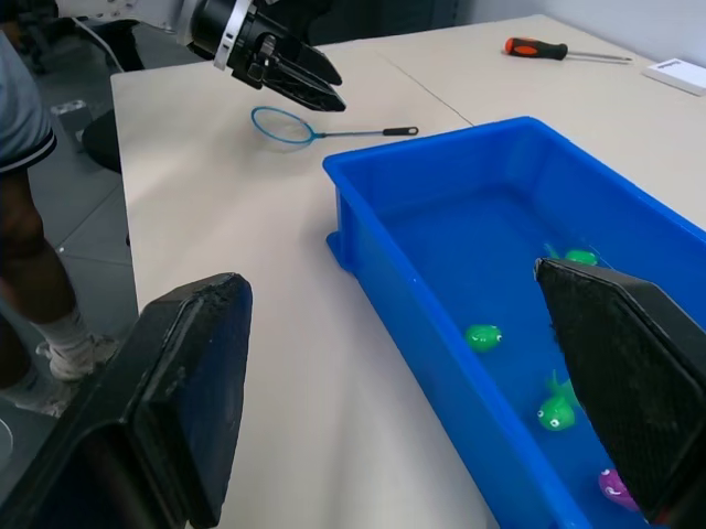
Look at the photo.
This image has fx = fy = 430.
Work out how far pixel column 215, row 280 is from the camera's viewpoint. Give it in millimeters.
86 mm.
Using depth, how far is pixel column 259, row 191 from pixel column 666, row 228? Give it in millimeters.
333 mm.
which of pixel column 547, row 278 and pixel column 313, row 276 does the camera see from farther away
Pixel column 313, row 276.
